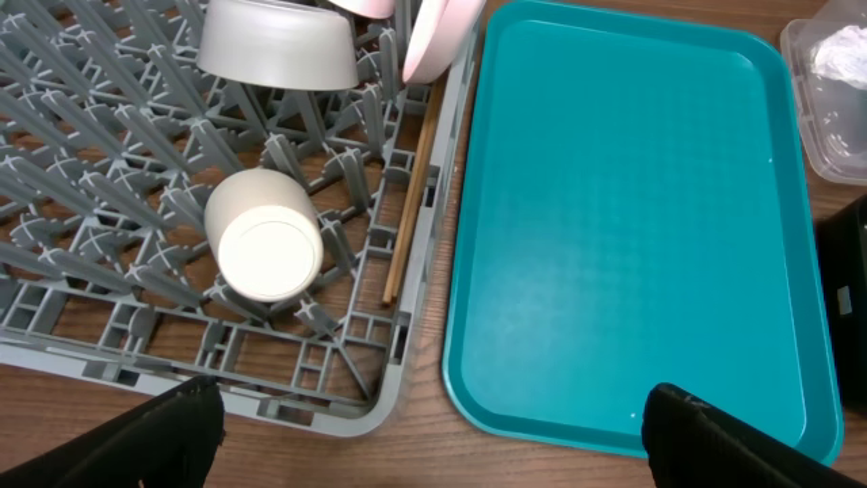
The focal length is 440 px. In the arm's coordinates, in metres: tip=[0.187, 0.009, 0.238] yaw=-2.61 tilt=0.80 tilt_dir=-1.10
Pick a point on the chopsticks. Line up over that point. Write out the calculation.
Chopsticks: at (404, 216)
Going straight down, the gripper lands at: (410, 402)
Offset right in the picture: about -0.010 m
Offset up in the picture: about 0.136 m
Picture right, in the arm's axes = (cos(yaw), sin(yaw)) = (cos(-2.61), sin(-2.61)) = (-0.862, -0.507)
Picture up, in the arm's axes = (-sin(yaw), cos(yaw)) = (0.507, -0.862)
Move = offset right * picture right + offset up * picture up = -0.010 * (-0.862, -0.507) + 0.136 * (0.507, -0.862) = (0.078, -0.112) m
Target = tip + move = (0.187, 0.009) + (0.078, -0.112) = (0.265, -0.103) m
Length of the move = sqrt(0.078^2 + (-0.112)^2) = 0.136 m
Lined up already (within 0.02 m)? 0.136 >= 0.02, so no
